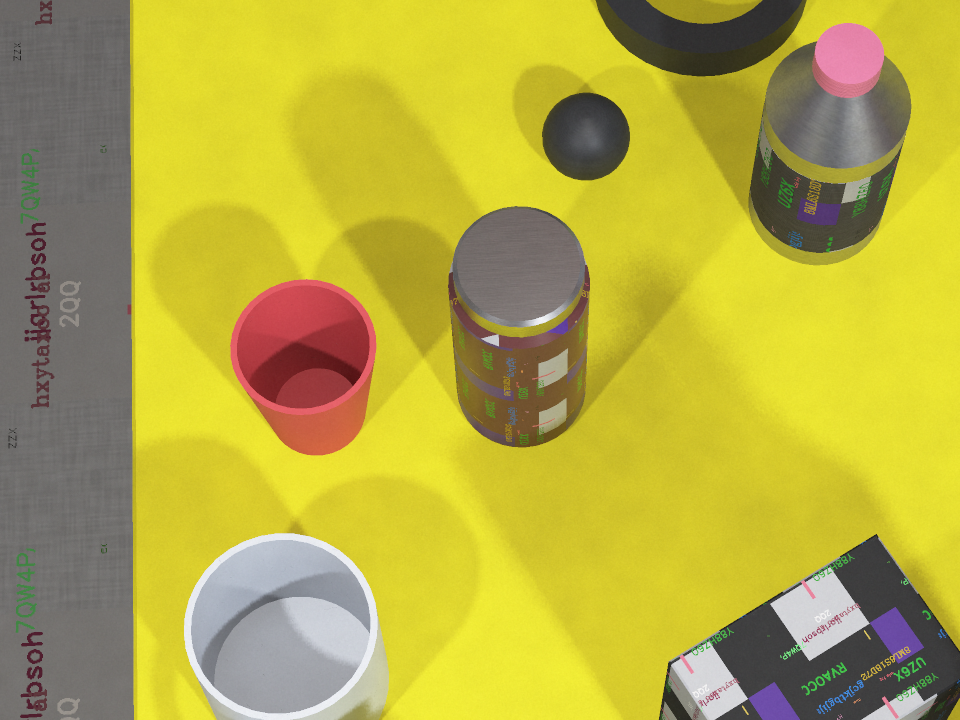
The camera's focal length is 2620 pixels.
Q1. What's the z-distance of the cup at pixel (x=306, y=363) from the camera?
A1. 1.24m

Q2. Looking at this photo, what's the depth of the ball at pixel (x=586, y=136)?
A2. 1.25m

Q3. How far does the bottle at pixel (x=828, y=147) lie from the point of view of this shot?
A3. 1.16m

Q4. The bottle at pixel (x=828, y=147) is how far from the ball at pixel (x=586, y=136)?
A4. 0.14m

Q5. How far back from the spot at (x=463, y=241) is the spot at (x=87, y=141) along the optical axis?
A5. 0.87m

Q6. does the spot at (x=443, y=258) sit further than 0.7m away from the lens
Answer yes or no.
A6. Yes

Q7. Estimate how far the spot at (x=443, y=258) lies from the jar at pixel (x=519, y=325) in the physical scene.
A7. 0.18m

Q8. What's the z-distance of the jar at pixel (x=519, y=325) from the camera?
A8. 1.10m

